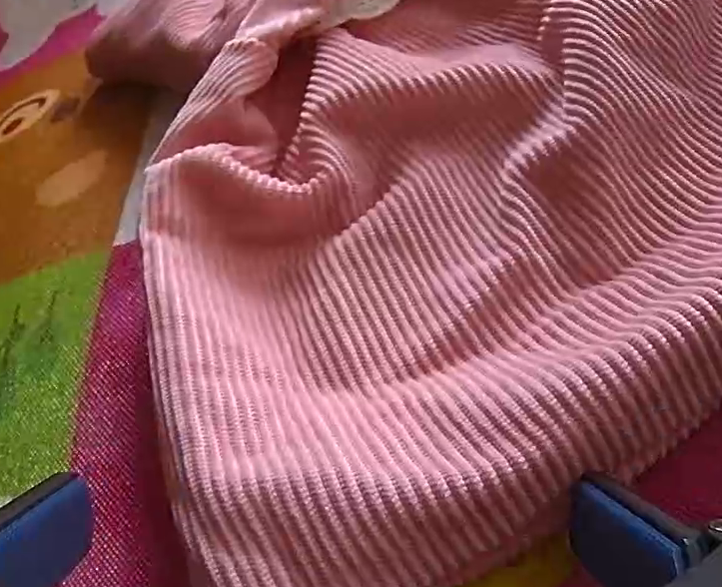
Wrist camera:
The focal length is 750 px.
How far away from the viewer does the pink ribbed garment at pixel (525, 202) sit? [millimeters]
Approx. 196 millimeters.
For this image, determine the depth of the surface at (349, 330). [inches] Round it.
Approx. 8 inches.
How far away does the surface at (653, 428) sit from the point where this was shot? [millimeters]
Approx. 150 millimeters.
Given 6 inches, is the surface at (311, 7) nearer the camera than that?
No.
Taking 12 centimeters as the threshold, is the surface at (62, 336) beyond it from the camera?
Yes.
